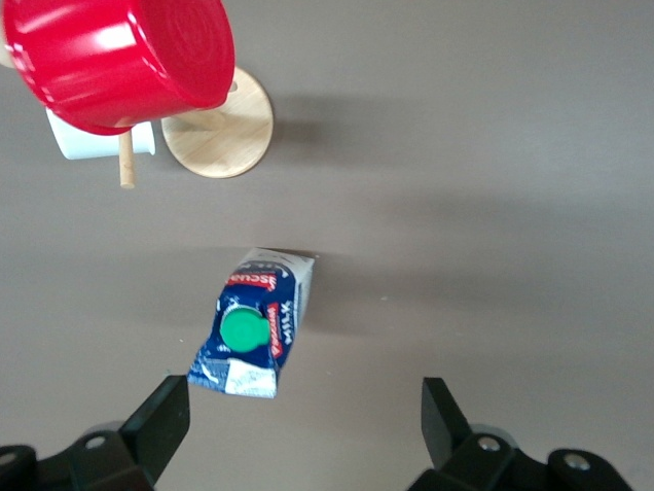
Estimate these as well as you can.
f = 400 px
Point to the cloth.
I'd need a view that shows the cloth, and this one doesn't.
Which of pixel (110, 57) or pixel (595, 163) is the shorter distance from the camera? Use a full sentence.
Of pixel (110, 57) and pixel (595, 163), the shallower in depth is pixel (110, 57).
What distance separates pixel (292, 29) from the camera, in metres? Use a full sentence.
The z-distance from the camera to pixel (292, 29) is 0.435 meters.
Point to the carton, then give the depth in metres.
(253, 326), 0.294 meters
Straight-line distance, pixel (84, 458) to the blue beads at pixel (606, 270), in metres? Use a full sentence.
I'd need a view that shows the blue beads, and this one doesn't.
